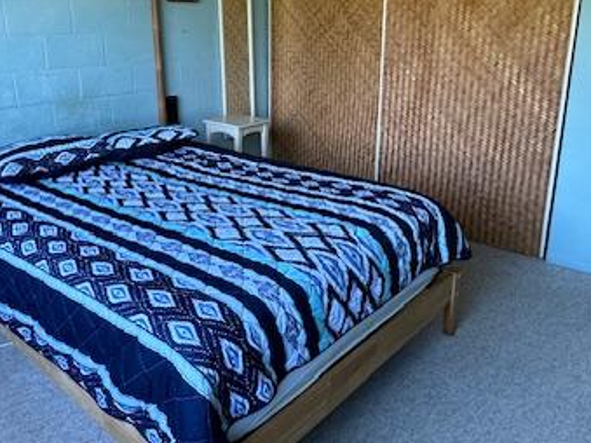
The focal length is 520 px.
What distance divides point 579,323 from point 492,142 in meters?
1.17

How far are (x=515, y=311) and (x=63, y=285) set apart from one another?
7.16 feet

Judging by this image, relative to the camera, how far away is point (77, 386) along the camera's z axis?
1781 mm

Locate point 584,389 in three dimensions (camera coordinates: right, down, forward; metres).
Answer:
(1.15, 0.65, 2.24)

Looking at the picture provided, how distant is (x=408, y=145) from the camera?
366cm

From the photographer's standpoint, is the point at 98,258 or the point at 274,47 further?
the point at 274,47

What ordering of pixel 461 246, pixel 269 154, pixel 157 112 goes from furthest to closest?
1. pixel 269 154
2. pixel 157 112
3. pixel 461 246

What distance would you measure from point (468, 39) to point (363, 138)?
1.03 m

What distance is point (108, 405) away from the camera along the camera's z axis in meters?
1.61

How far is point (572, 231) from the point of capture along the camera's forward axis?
3171mm

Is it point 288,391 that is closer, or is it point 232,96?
point 288,391

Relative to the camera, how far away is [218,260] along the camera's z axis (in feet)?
5.61

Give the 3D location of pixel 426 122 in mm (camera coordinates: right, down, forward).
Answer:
(878, -681, 3524)

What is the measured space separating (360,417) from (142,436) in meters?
0.87

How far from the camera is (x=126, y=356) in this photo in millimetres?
1457

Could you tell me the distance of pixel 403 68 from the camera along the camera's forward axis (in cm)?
349

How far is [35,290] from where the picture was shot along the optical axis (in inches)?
70.3

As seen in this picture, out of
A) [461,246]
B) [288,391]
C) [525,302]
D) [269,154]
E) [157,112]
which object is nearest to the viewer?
[288,391]

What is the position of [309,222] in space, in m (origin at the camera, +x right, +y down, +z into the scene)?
(0.05, -0.01, 2.02)

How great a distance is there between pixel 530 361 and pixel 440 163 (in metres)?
1.53

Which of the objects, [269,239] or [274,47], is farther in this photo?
[274,47]

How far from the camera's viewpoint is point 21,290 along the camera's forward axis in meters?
1.86

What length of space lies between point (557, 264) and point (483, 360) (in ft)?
3.96
